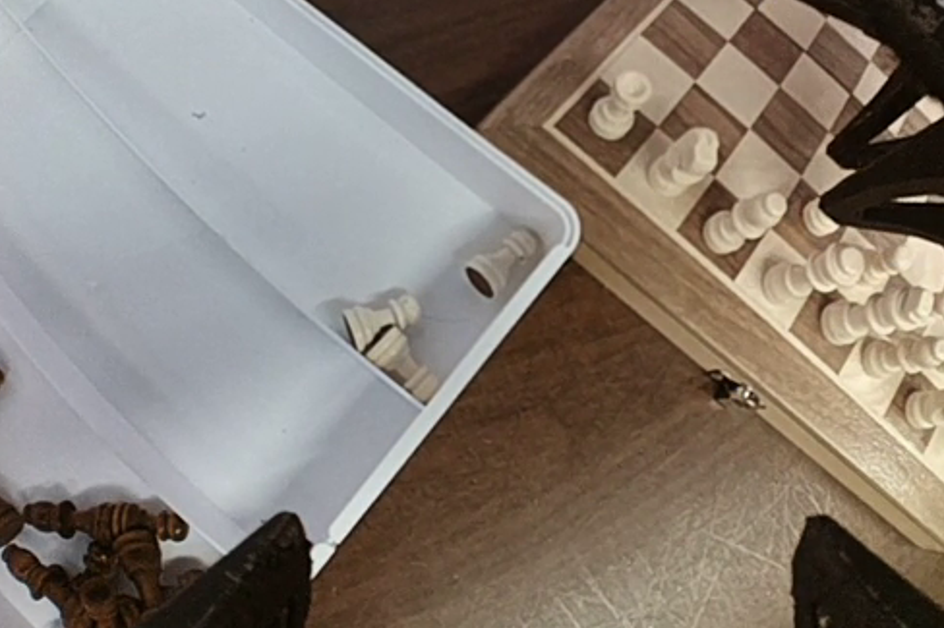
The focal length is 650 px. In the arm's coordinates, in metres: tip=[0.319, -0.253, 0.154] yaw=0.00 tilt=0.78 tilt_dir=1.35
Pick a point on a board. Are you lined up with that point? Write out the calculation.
Board: at (743, 60)
Where the gripper would land if lowered straight down: (470, 486)
Offset right in the image ≈ 0.110 m
Offset up in the image ≈ 0.177 m
Image right, in the arm's axes = (cos(yaw), sin(yaw)) = (cos(0.00), sin(0.00)) = (1.000, 0.000)
Image up, in the arm's axes = (-sin(yaw), cos(yaw)) = (0.000, 1.000)
Move = offset right · image right + offset up · image up = 0.110 · (1.000, 0.000) + 0.177 · (0.000, 1.000) = (0.110, 0.177) m
New position = tip + move = (0.319, -0.253) + (0.110, 0.177) = (0.429, -0.076) m
Distance to move = √(0.110² + 0.177²) = 0.208 m
Lined up (within 0.02 m)? 0.208 ≥ 0.02, so no
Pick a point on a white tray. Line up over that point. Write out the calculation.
White tray: at (167, 167)
Where the gripper would land if lowered straight down: (470, 486)
Offset right in the image ≈ -0.129 m
Offset up in the image ≈ 0.113 m
Image right, in the arm's axes = (cos(yaw), sin(yaw)) = (cos(0.00), sin(0.00)) = (1.000, 0.000)
Image up, in the arm's axes = (-sin(yaw), cos(yaw)) = (0.000, 1.000)
Move = offset right · image right + offset up · image up = -0.129 · (1.000, 0.000) + 0.113 · (0.000, 1.000) = (-0.129, 0.113) m
New position = tip + move = (0.319, -0.253) + (-0.129, 0.113) = (0.190, -0.140) m
Distance to move = √((-0.129)² + 0.113²) = 0.171 m
Lined up already (within 0.02 m)? 0.171 ≥ 0.02, so no
